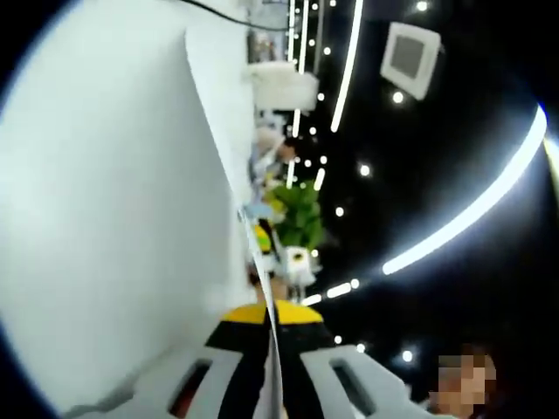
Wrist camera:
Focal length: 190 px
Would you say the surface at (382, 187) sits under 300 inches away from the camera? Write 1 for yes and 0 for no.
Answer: 1
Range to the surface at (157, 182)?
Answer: About 2.7 inches
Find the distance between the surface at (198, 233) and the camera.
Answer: About 4.8 inches
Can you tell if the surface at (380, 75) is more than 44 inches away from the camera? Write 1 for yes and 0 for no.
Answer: 1
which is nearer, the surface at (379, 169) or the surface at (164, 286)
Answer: The surface at (164, 286)
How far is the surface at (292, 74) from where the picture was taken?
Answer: About 14.1 inches
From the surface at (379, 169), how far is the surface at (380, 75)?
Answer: About 72.9 inches
